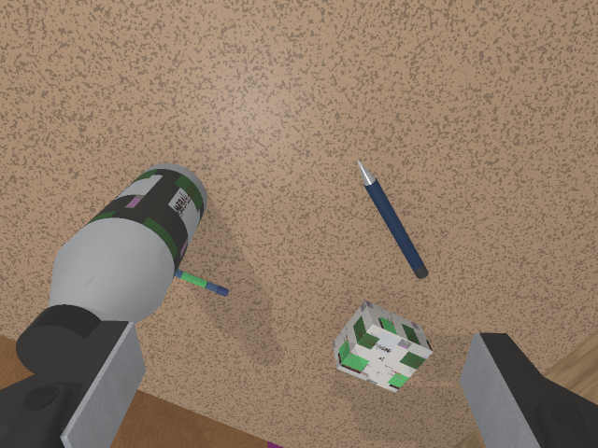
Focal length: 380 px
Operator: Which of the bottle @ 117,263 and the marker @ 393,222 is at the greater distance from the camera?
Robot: The marker, I'd say.
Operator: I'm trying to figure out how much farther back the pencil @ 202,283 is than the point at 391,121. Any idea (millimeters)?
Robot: That's about 48mm.
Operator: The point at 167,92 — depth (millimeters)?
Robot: It's roughly 276mm from the lens.
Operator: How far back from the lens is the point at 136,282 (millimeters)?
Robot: Looks like 184mm.
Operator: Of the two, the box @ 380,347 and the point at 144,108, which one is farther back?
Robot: The box @ 380,347 is further.
